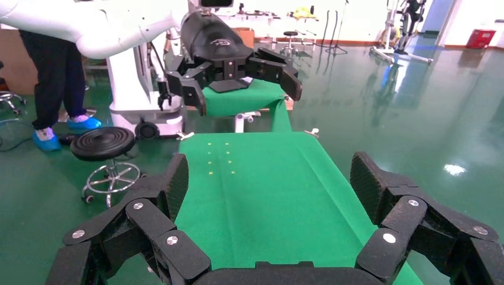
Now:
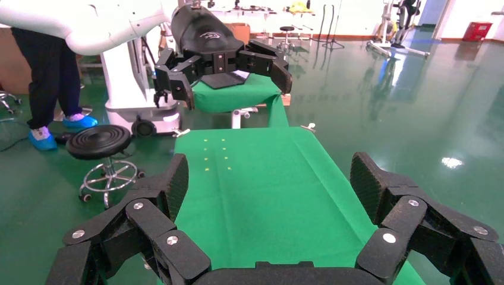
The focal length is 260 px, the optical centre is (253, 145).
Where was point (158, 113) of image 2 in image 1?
[162, 116]
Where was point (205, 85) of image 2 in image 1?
[210, 89]
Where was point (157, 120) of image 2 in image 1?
[160, 122]
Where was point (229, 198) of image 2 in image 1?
[232, 202]
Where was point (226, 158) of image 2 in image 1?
[230, 162]
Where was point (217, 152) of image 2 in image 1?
[221, 156]
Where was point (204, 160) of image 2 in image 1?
[208, 164]
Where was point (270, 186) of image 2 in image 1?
[274, 190]
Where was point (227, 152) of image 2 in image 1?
[231, 156]
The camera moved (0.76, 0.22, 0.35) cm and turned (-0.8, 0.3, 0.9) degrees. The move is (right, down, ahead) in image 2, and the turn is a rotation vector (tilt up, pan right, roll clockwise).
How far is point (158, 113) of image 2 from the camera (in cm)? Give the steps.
In image 1: (162, 116)
Lens distortion: small
Without the rotation = (162, 116) rotated by (0.8, -0.3, -0.9) degrees = (160, 114)
Shift in x = 160 - 158 = 2 px, too small to triangulate
Depth: about 188.9 cm
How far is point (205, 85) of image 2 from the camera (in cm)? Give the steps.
In image 1: (210, 89)
Lens distortion: small
Without the rotation = (210, 89) rotated by (0.8, -0.3, -0.9) degrees = (208, 86)
Shift in x = 208 - 205 = 3 px, too small to triangulate
Depth: about 149.7 cm
